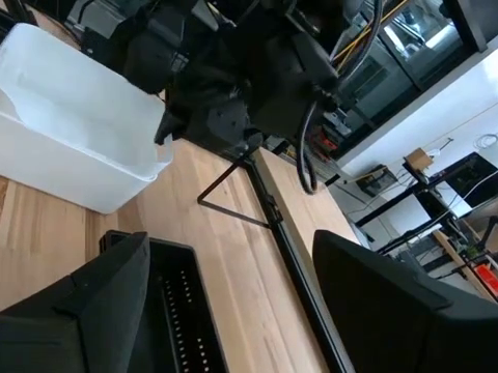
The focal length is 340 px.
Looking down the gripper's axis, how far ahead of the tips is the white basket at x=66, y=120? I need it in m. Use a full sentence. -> The gripper's remaining advance to be level with the white basket at x=66, y=120 is 0.372 metres.
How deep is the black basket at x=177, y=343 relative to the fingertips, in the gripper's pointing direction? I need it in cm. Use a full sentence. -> Along the tool axis, the black basket at x=177, y=343 sits beyond the tool tip by 17.4 centimetres.
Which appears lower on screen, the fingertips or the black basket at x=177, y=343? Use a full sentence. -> The black basket at x=177, y=343 is lower in the photo.
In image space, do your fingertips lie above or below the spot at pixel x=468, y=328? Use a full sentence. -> The fingertips appear above the spot at pixel x=468, y=328 in the 2D image.
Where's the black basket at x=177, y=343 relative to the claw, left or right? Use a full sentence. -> Aligning the TCP with the black basket at x=177, y=343 requires a shift to the left.
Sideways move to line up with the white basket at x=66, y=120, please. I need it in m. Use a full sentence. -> The side-to-side move that centers the gripper on the white basket at x=66, y=120 is 0.201 metres to the left.
